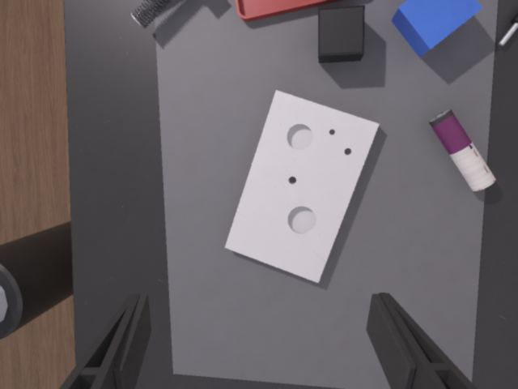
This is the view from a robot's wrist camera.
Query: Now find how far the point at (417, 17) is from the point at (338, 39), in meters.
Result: 0.055
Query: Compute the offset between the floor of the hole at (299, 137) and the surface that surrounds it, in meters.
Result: 0.006
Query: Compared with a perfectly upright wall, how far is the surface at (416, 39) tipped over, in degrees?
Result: 0
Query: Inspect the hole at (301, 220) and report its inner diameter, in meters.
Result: 0.024
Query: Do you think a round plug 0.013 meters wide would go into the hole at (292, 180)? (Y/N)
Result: N
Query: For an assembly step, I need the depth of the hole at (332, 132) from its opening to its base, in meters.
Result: 0.007
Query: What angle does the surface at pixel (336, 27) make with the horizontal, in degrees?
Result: 0
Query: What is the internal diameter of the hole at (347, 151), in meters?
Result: 0.006
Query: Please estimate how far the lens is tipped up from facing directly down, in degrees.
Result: 13
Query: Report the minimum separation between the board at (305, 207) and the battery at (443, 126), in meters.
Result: 0.038
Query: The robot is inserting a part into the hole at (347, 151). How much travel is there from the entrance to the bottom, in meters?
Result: 0.009
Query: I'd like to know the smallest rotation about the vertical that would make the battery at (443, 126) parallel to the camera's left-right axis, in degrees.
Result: 56
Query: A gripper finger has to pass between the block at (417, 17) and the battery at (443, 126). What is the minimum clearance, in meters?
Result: 0.046
